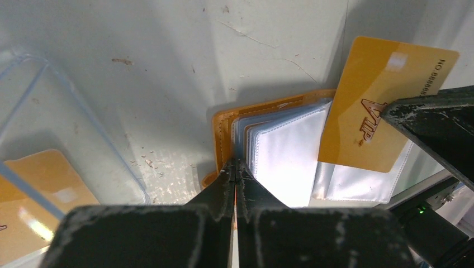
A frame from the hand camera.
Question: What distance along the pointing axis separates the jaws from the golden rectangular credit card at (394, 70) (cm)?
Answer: Around 3.4 centimeters.

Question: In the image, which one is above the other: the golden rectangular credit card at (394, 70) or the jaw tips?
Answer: The golden rectangular credit card at (394, 70).

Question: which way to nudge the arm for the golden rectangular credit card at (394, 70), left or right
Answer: Right.

